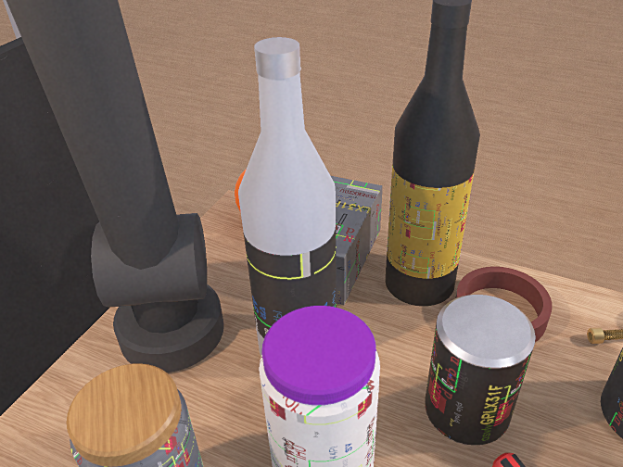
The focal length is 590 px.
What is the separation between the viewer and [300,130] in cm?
42.1

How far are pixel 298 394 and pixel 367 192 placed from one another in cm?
34.0

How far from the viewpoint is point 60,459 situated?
1.619ft

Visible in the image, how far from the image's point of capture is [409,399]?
525mm

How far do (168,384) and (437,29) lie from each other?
0.331 meters

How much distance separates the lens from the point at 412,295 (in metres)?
0.608

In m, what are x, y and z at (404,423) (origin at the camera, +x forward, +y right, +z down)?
(0.507, 0.081, 0.165)

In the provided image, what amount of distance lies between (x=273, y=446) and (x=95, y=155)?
0.785 feet

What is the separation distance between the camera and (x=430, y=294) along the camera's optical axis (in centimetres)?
60.3

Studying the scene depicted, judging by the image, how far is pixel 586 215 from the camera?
2.143 metres

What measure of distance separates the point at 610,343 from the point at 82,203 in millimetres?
691

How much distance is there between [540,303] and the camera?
1.939 feet

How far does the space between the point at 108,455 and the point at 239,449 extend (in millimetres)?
166

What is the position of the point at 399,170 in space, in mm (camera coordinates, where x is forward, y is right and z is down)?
(534, 80, -58)

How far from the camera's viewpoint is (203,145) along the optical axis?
8.606ft

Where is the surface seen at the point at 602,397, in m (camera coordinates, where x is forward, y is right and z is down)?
(0.506, 0.253, 0.143)

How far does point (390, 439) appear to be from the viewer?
495mm
